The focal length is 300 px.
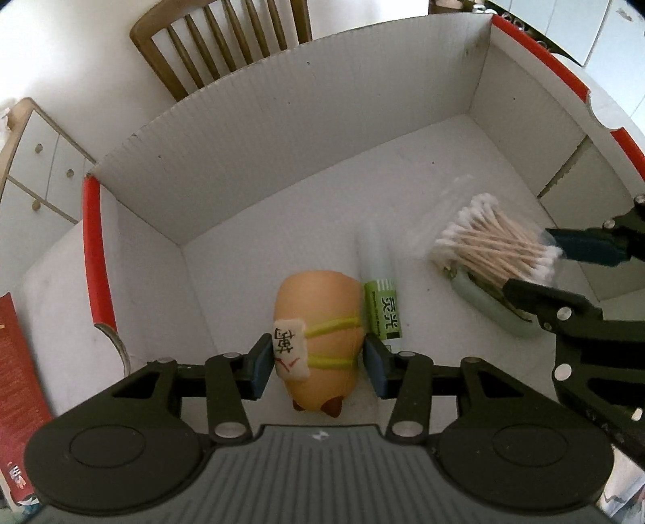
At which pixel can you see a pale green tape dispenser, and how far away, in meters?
(488, 310), 0.165 meters

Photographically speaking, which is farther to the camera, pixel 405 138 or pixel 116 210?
pixel 405 138

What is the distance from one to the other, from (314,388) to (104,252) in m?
0.11

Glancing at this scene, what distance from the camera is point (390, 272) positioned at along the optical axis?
177 millimetres

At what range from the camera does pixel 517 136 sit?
0.18 metres

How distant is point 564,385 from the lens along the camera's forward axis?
2.85 inches

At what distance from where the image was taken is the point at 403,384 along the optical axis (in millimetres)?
82

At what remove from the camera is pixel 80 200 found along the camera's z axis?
617mm

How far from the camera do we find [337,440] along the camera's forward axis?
57 mm

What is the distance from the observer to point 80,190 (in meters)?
0.63

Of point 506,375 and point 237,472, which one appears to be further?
point 506,375

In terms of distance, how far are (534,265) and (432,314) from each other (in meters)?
0.07

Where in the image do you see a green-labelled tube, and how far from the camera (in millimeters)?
(381, 298), 167 millimeters

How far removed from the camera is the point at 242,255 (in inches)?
8.17

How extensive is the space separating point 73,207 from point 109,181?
2.261ft

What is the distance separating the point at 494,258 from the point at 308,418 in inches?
5.64

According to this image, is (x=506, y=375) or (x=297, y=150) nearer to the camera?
(x=506, y=375)

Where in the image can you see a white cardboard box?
(282, 133)

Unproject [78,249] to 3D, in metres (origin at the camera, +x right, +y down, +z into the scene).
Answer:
(-0.251, -0.020, 0.242)

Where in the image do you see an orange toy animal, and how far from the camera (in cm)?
(319, 323), 13.5 cm

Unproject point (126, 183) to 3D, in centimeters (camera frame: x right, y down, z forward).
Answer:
(-10.6, -4.7, 13.9)

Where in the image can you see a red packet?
(20, 371)
